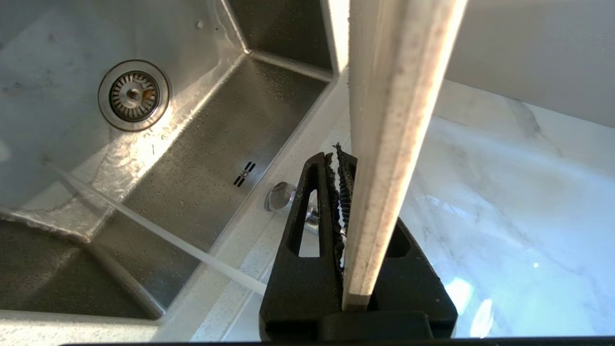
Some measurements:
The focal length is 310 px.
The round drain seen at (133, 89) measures 4.3 inches across.
